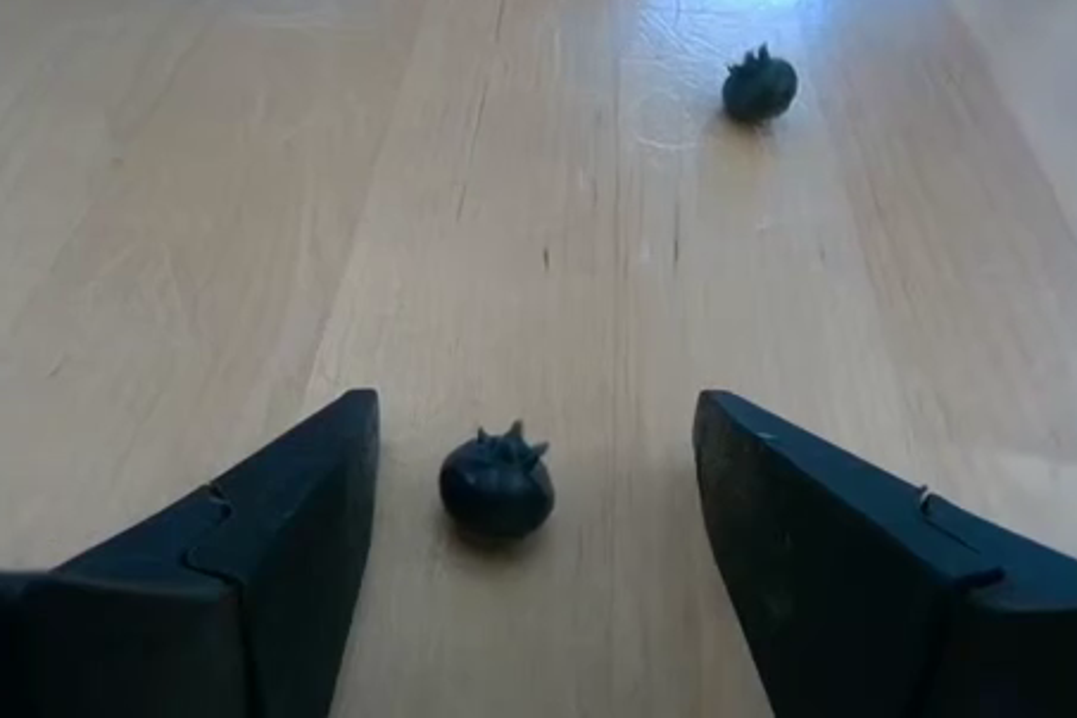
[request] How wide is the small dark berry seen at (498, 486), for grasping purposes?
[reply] Roughly 1.5 cm
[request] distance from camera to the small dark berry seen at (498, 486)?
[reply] Roughly 10.0 cm
